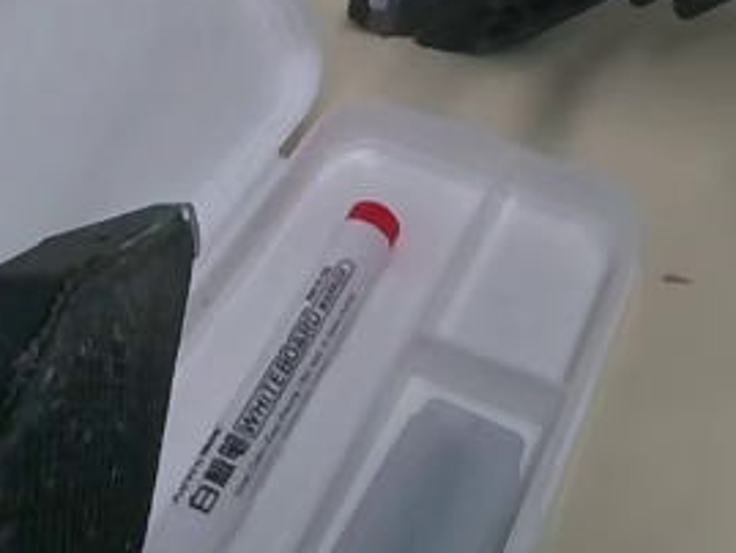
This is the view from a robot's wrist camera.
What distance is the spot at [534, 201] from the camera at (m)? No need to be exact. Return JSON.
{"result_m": 0.28}
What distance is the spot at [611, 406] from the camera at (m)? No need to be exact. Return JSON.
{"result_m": 0.24}
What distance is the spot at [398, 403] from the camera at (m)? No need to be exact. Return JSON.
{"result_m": 0.24}
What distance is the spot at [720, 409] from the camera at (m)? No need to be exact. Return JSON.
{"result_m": 0.24}
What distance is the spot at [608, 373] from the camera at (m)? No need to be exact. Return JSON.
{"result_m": 0.25}
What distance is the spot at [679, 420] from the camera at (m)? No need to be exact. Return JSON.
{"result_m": 0.24}
